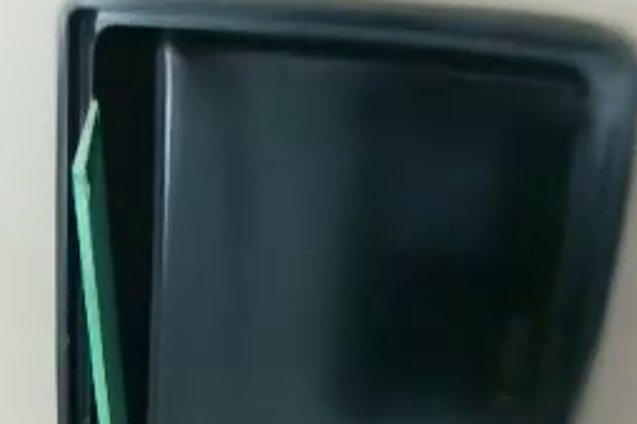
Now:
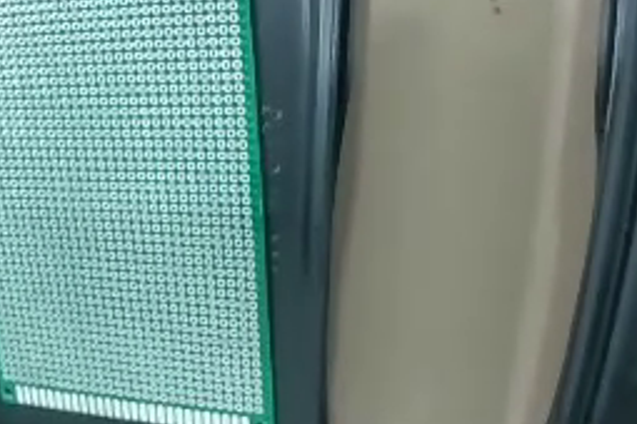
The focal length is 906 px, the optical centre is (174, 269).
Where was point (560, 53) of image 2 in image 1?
out of view
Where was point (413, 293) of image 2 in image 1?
out of view
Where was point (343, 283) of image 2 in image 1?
out of view
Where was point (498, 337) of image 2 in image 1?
out of view
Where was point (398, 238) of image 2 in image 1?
out of view
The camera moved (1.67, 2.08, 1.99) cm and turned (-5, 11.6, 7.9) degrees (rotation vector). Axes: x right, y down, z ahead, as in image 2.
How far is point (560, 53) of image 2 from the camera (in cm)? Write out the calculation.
Same point in image 1: out of view, so can't triangulate
Depth by eye ≈ 16.2 cm
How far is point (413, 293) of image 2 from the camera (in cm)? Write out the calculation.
Same point in image 1: out of view, so can't triangulate
Depth by eye ≈ 19.2 cm
